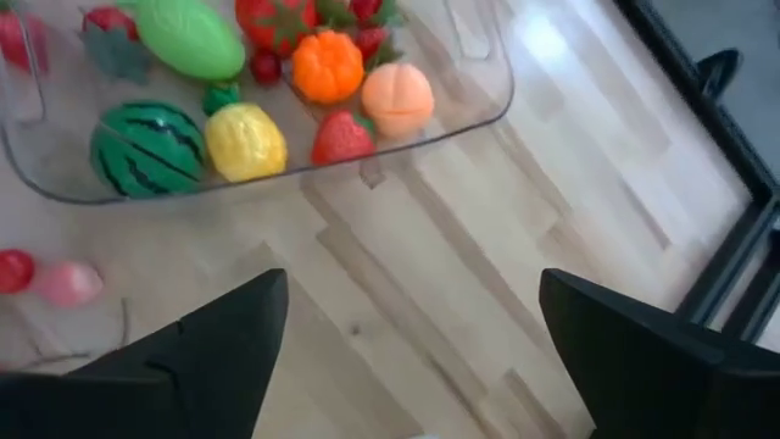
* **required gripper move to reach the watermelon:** left: 144 mm / up: 18 mm / forward: 119 mm
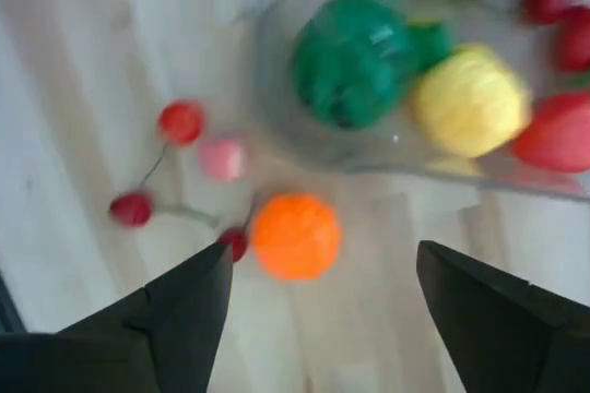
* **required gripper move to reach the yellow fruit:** right: 67 mm / up: 39 mm / forward: 75 mm
